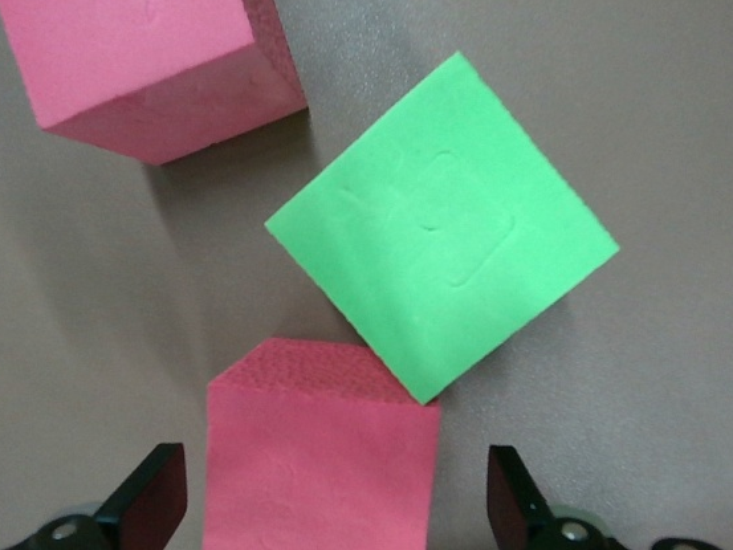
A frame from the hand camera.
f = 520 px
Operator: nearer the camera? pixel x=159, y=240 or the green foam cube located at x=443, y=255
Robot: The green foam cube located at x=443, y=255 is nearer the lens.
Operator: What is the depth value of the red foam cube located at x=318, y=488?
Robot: The red foam cube located at x=318, y=488 sits about 13.1 cm away.
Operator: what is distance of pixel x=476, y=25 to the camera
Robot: Roughly 17.4 cm.
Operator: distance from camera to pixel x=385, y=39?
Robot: Looks like 17.7 cm.
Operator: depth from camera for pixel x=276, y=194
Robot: That's 18.5 cm.
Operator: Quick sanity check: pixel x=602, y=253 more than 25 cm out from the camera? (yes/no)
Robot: no
